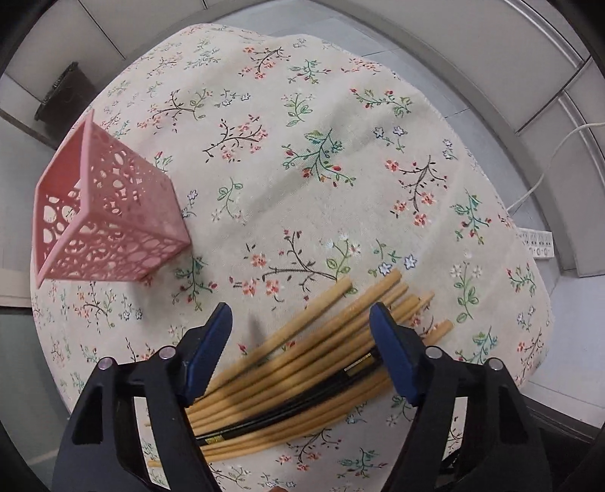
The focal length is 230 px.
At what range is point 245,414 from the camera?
135 mm

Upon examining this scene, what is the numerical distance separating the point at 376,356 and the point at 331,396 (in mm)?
41

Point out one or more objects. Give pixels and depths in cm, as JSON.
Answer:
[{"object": "pink holder", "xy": [110, 212], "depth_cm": 8.0}, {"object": "chopsticks", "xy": [303, 363], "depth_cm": 13.8}, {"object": "desk", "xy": [340, 114], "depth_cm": 16.0}]

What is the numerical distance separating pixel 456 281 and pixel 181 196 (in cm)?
22.1

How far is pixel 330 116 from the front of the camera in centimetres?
15.9

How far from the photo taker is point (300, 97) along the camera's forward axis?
17.3cm

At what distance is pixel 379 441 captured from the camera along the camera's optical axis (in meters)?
0.126

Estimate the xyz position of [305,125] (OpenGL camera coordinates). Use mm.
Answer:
(3, 93, -160)

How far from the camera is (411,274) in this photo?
0.476ft

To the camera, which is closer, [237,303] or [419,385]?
[419,385]

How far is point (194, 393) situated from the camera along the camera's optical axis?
0.207ft

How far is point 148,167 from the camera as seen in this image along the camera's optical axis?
0.138 meters

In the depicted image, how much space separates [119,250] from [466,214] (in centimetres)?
23.8

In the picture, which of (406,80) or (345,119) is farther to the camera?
(406,80)

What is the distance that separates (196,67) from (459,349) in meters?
0.367

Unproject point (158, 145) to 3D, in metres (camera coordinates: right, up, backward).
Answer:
(-0.138, 0.098, -0.177)

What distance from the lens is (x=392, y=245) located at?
149 mm

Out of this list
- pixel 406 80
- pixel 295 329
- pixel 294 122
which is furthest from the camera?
pixel 406 80
